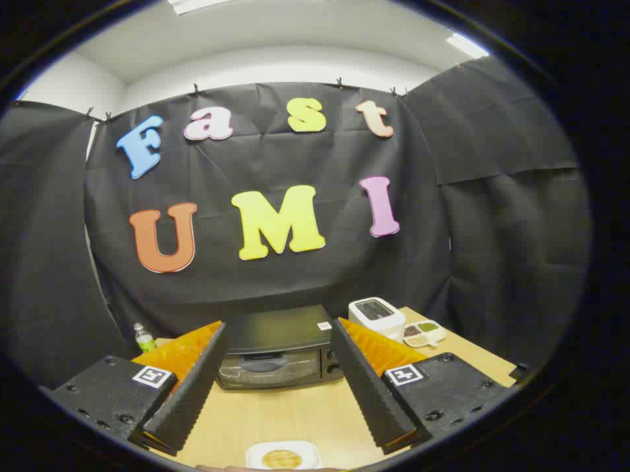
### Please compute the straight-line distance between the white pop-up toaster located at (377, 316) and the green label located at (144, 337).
Approximately 0.702 m.

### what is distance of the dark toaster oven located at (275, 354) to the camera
It's roughly 0.385 m from the lens.

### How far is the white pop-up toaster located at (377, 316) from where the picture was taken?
The white pop-up toaster located at (377, 316) sits about 0.561 m away.

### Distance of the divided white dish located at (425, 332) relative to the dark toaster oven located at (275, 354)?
I get 0.541 m.

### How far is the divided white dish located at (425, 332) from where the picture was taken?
I'd estimate 0.612 m.

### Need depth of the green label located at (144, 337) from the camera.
I'd estimate 0.416 m.

